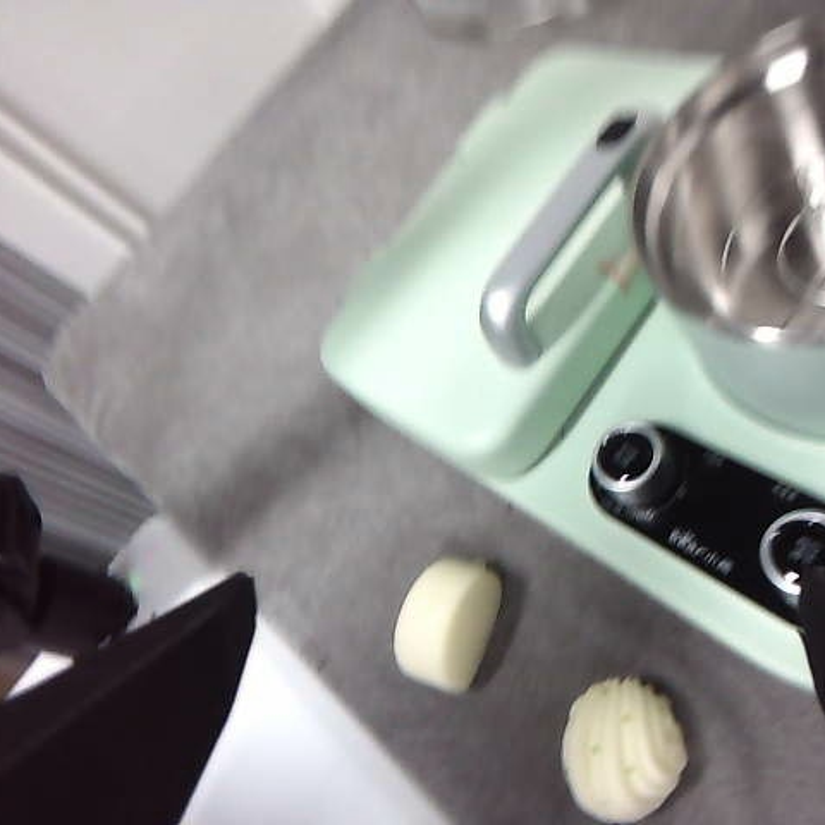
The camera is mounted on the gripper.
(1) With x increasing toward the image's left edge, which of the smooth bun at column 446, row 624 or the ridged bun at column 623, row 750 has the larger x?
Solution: the smooth bun
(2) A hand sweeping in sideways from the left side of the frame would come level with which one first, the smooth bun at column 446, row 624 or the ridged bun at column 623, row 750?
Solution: the smooth bun
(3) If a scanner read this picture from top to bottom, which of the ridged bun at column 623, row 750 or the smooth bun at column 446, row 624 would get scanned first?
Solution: the smooth bun
